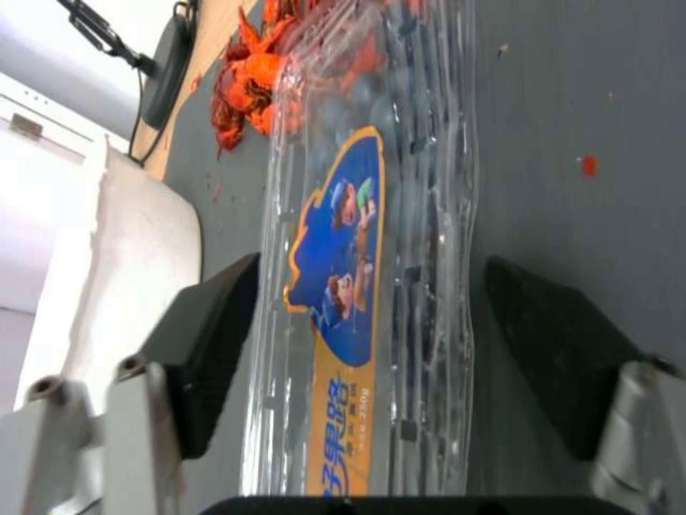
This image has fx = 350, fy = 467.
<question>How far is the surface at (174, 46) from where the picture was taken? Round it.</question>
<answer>52 cm</answer>
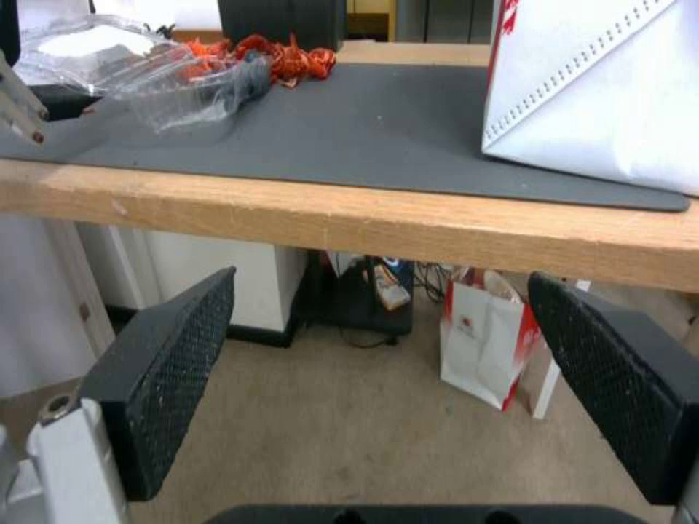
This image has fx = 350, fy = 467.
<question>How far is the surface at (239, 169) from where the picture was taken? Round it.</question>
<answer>28 cm</answer>
